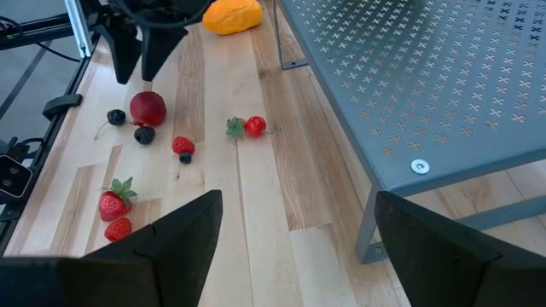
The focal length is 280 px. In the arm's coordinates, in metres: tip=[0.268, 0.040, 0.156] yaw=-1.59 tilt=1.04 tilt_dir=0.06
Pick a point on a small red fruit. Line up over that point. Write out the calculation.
Small red fruit: pixel (182, 145)
Going straight down, the gripper lands at: (314, 296)
Error right in the picture ≈ -0.146 m
Error up in the picture ≈ 0.172 m
Picture right, in the arm's axes = (cos(yaw), sin(yaw)) = (cos(-1.59), sin(-1.59)) = (-0.019, -1.000)
Picture up, in the arm's axes = (-sin(yaw), cos(yaw)) = (1.000, -0.019)
Move = error right * picture right + error up * picture up = -0.146 * (-0.019, -1.000) + 0.172 * (1.000, -0.019) = (0.175, 0.143) m
Target = tip + move = (0.268, 0.040) + (0.175, 0.143) = (0.443, 0.183) m
Length of the move = sqrt(0.175^2 + 0.143^2) = 0.226 m
Lined up to begin with (within 0.02 m)? 0.226 >= 0.02, so no
